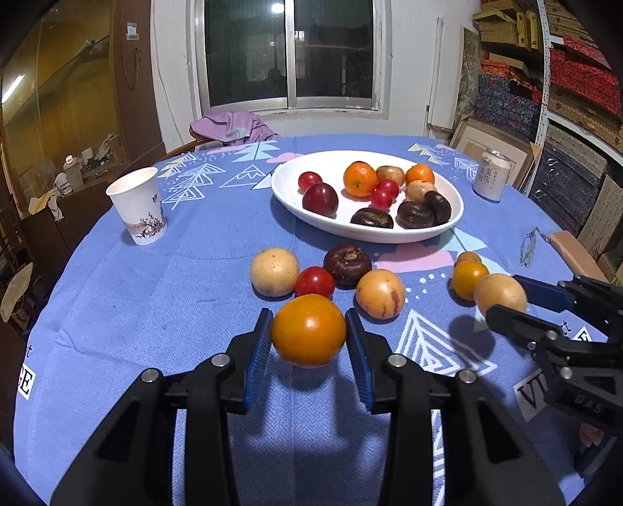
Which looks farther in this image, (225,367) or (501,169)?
(501,169)

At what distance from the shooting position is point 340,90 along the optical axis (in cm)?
122.3

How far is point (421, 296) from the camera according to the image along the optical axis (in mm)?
194

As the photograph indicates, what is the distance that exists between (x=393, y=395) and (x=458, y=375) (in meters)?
0.025

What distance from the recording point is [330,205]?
0.819ft

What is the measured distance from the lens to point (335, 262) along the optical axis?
0.200 meters

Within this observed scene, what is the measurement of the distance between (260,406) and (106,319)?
173 millimetres

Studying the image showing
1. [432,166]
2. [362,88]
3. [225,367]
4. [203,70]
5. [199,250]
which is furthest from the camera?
[362,88]

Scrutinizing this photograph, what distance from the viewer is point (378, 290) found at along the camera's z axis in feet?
0.548

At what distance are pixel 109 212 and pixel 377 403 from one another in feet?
1.576

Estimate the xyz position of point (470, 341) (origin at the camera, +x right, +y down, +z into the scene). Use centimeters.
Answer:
(13.4, 7.0, 15.4)

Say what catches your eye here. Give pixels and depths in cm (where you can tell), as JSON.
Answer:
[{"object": "paper cup", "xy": [138, 206], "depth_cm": 22.3}, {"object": "orange fruit", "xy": [308, 330], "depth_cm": 10.0}, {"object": "purple cloth", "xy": [232, 129], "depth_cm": 94.7}, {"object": "red tomato", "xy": [314, 281], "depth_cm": 17.8}, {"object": "drink can", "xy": [491, 175], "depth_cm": 31.6}, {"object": "white oval plate", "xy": [296, 202]}]

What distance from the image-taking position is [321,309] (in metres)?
0.107

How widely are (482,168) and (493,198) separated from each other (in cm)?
6.0

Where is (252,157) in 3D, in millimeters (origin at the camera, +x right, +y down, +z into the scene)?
(-116, -212, 469)

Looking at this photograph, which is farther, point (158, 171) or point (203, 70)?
point (203, 70)

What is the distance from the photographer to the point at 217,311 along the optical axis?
0.608ft

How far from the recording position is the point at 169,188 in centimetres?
38.4
